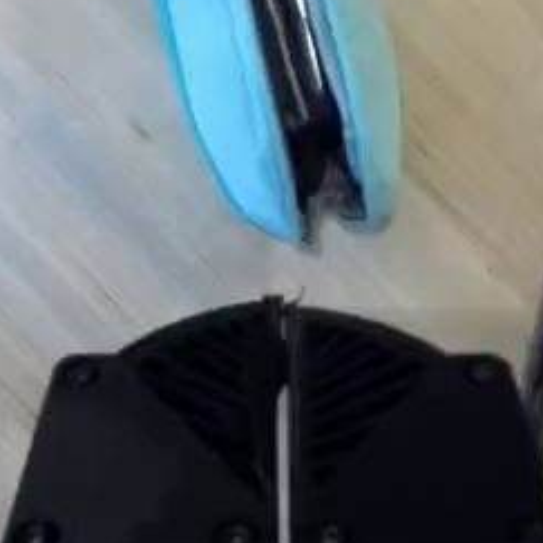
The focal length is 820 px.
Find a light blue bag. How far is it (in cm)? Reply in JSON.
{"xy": [273, 21], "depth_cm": 29.9}
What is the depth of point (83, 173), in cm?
37.4
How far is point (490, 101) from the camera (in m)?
0.378
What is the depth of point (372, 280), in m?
0.375
